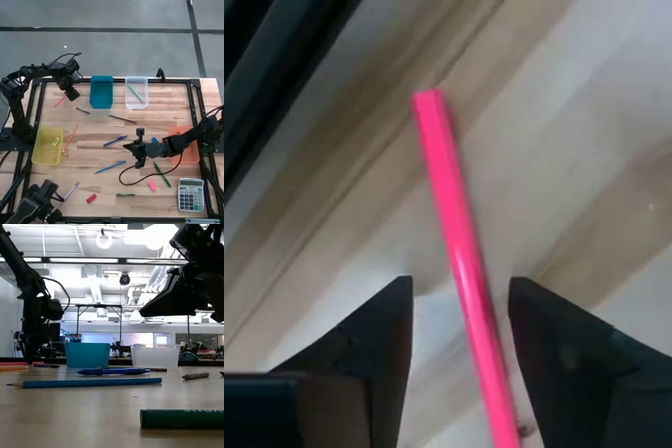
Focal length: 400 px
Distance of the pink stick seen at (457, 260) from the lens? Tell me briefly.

About 4.2 in.

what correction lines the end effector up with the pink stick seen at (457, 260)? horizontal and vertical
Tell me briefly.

Move 0.1 in to the left and 0.4 in up.

